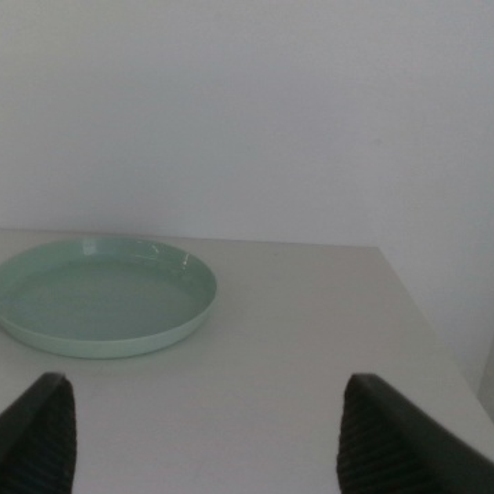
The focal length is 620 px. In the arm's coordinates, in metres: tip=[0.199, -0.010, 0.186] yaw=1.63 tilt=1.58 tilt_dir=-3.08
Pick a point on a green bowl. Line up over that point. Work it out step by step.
Green bowl: at (104, 295)
Going straight down, the gripper lands: below the image
Error right in the image ≈ -0.071 m
Error up in the image ≈ 0.386 m
Image right, in the arm's axes = (cos(yaw), sin(yaw)) = (cos(1.63), sin(1.63)) = (-0.059, 0.998)
Image up, in the arm's axes = (-sin(yaw), cos(yaw)) = (-0.998, -0.059)
Move = error right × image right + error up × image up = -0.071 × (-0.059, 0.998) + 0.386 × (-0.998, -0.059) = (-0.381, -0.094) m
New position = tip + move = (0.199, -0.010) + (-0.381, -0.094) = (-0.182, -0.104) m
Length of the move = √((-0.381)² + (-0.094)²) = 0.392 m
Lined up before moving (within 0.02 m)? 0.392 ≥ 0.02, so no
